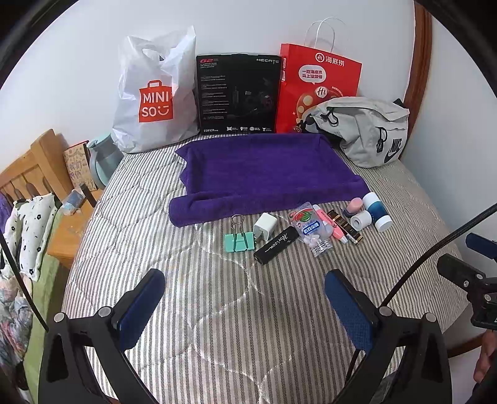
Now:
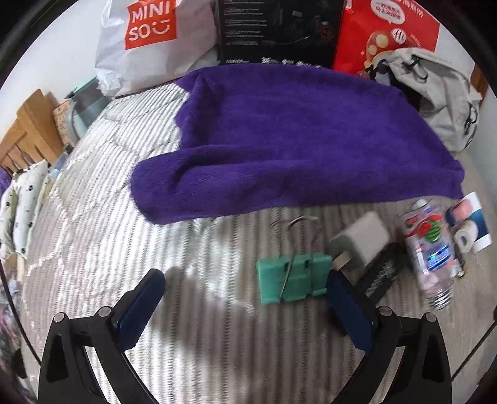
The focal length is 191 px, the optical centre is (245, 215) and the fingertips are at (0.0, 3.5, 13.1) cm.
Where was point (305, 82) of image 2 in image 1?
[254, 145]
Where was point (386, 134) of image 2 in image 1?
[307, 168]
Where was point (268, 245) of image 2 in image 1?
[227, 231]
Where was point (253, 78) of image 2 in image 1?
[221, 147]
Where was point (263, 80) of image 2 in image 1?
[227, 148]
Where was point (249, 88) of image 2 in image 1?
[219, 154]
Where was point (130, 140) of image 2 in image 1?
[152, 187]
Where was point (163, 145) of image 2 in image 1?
[174, 190]
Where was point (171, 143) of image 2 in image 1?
[178, 190]
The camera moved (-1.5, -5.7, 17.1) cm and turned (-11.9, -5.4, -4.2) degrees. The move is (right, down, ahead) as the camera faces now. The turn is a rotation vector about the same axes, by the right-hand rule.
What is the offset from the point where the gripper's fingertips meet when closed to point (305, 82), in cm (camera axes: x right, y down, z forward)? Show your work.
In image 1: (254, 145)
Lens distortion: too large to triangulate
Estimated depth ≈ 21.8 cm
Right of the camera ≈ 8.7 cm
Down from the camera ≈ -19.3 cm
Offset = (right, down, depth) - fingertips = (8.7, -19.3, 21.8) - (0.0, 3.5, 13.1) = (8.7, -22.8, 8.7) cm
Would closing now pinch that exact spot? no
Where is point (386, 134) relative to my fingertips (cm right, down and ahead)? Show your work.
In image 1: (307, 168)
Lens distortion: too large to triangulate
Estimated depth ≈ 18.1 cm
Right of the camera ≈ 18.3 cm
Down from the camera ≈ -10.6 cm
Offset = (right, down, depth) - fingertips = (18.3, -10.6, 18.1) - (0.0, 3.5, 13.1) = (18.3, -14.1, 5.0) cm
Would closing now pinch that exact spot? no
